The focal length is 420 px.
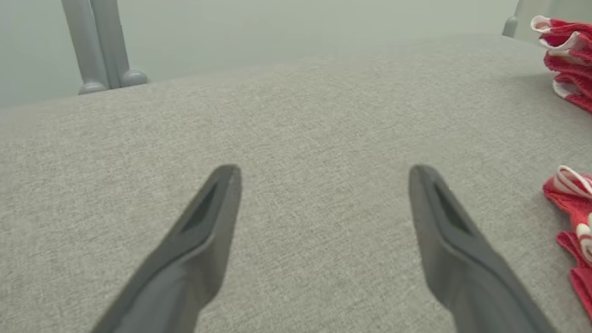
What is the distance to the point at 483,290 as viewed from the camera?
2.78 inches

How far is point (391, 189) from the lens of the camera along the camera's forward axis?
10.10 inches

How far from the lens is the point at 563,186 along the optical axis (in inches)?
9.61

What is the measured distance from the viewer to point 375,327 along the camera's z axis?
0.606 ft

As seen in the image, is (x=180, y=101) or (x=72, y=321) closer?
(x=72, y=321)

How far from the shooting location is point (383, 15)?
2.804 feet

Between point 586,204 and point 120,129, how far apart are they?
305 mm

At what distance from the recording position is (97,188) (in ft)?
0.810

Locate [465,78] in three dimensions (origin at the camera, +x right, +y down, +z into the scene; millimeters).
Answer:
(169, -88, 404)

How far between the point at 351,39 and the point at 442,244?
0.823m

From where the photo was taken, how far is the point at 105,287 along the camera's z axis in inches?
7.60

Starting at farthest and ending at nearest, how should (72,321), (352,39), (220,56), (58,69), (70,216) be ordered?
(352,39) → (220,56) → (58,69) → (70,216) → (72,321)

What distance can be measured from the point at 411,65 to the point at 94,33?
0.466 metres

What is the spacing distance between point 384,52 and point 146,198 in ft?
1.102

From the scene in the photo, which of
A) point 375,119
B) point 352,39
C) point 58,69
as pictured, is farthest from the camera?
point 352,39

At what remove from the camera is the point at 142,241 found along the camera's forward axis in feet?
0.705

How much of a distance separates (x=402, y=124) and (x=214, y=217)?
260 millimetres

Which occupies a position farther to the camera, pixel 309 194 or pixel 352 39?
pixel 352 39

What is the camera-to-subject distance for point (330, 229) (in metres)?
0.228

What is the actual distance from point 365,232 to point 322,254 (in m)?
0.029

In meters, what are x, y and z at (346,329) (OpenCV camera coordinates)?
(0.023, 0.070, 0.183)

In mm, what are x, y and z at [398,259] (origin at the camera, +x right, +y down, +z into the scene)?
(53, 47, 215)
